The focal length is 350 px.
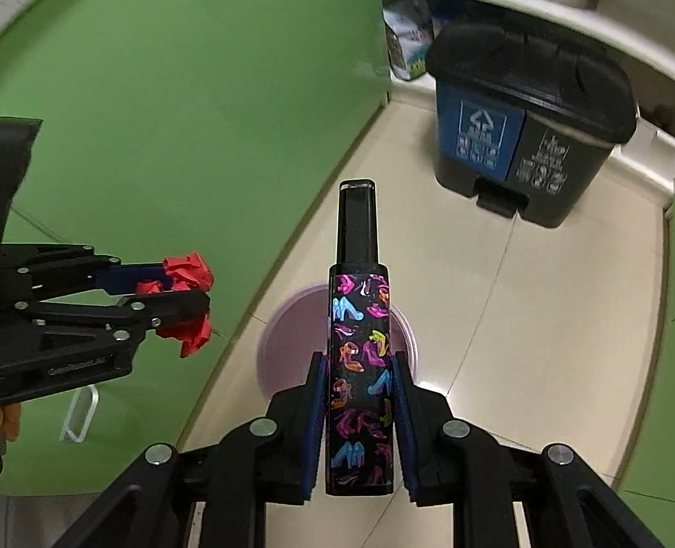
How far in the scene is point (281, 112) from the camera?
1.874 ft

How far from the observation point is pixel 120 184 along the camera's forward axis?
353mm

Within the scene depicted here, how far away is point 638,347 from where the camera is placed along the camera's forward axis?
573mm

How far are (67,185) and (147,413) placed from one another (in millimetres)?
443

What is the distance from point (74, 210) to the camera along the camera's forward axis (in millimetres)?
304

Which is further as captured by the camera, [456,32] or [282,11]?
[456,32]

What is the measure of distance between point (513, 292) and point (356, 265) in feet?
2.262

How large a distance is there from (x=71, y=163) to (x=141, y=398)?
0.416 m

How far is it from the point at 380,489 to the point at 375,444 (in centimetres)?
1.6

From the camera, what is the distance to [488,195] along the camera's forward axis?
76.1cm

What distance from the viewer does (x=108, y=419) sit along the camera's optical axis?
44.5cm

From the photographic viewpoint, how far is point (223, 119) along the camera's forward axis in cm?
46.3

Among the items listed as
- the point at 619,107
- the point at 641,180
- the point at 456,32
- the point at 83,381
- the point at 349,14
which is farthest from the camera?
the point at 641,180

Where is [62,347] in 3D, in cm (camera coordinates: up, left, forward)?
(-3.0, 11.8, 11.1)

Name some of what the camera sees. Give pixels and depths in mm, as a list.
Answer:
- red wad (187, 274): 199 mm
- slim black bottle (360, 364): 111 mm

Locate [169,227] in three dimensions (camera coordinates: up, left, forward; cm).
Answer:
(6.7, 24.4, 45.8)

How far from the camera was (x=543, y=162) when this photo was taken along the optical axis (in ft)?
1.862

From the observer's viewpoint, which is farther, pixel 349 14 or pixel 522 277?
pixel 522 277
